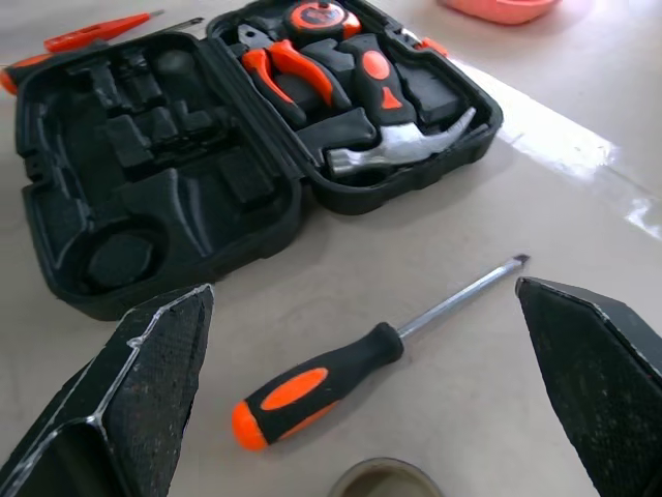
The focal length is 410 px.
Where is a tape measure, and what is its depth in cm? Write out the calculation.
Pixel: (313, 20)
Endpoints: (285, 22), (357, 17)
Span in the image = √((357 − 285)² + (22 − 17)²) = 72 px
True span ≈ 5.8 cm
Distance from the camera = focal length × true span / span in the image = 410 × 5.8 / 72 = 33.0 cm
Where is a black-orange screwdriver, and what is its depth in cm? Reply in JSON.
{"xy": [300, 396], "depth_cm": 17.5}
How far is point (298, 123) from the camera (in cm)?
26.2
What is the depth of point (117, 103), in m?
0.295
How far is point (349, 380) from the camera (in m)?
0.181
